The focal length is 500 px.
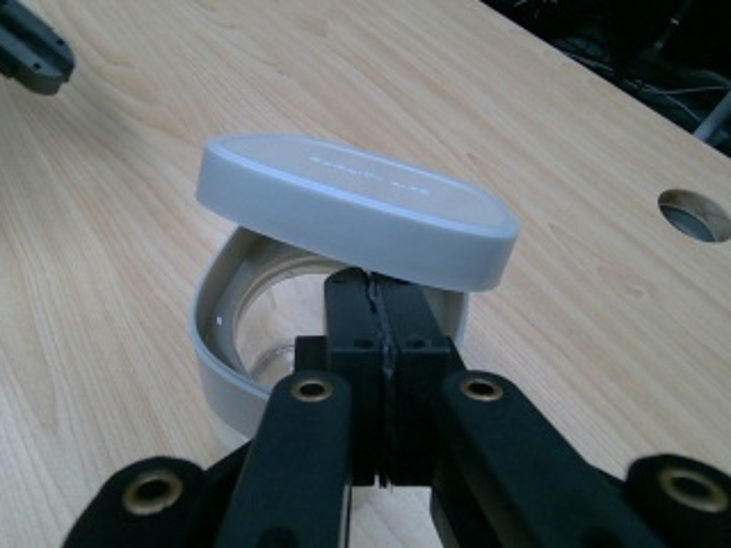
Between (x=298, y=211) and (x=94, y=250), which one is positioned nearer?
(x=298, y=211)

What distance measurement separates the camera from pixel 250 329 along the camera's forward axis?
0.807 ft

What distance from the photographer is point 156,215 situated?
280 millimetres

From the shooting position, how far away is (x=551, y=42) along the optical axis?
1865mm

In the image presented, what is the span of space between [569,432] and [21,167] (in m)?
0.339

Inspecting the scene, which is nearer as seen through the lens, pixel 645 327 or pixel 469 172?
pixel 645 327

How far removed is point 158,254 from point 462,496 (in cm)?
23.6

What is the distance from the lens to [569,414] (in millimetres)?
251

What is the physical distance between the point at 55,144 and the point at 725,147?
1855mm

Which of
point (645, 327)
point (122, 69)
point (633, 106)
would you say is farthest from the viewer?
point (633, 106)

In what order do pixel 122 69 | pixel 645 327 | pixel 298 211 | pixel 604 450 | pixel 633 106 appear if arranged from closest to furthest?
pixel 298 211
pixel 604 450
pixel 645 327
pixel 122 69
pixel 633 106

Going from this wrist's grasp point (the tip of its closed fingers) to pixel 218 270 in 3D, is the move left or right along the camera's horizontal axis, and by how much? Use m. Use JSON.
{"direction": "left", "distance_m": 0.044}

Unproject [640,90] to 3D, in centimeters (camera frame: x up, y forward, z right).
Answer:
(61.5, 172.7, 91.4)

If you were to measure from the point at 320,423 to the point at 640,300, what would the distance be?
291 mm

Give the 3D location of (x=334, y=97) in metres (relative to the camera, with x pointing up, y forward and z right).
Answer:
(0.134, 0.374, -0.024)

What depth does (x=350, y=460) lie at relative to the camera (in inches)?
2.53

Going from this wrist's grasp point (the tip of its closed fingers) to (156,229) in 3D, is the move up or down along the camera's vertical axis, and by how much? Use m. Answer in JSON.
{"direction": "up", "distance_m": 0.032}

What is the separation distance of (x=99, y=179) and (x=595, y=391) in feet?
0.992

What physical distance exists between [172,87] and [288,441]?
1.166 feet

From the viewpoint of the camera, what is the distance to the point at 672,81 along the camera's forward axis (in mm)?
1773

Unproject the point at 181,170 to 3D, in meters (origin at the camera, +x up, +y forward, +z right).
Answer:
(0.065, 0.304, -0.116)

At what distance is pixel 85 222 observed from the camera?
0.268 metres

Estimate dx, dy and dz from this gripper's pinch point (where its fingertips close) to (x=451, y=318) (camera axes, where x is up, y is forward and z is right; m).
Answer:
(-0.006, 0.026, 0.023)

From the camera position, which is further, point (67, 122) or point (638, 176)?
point (638, 176)

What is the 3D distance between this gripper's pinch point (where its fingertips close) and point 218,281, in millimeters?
56

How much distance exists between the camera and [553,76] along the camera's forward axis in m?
0.441

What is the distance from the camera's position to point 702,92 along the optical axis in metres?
1.734
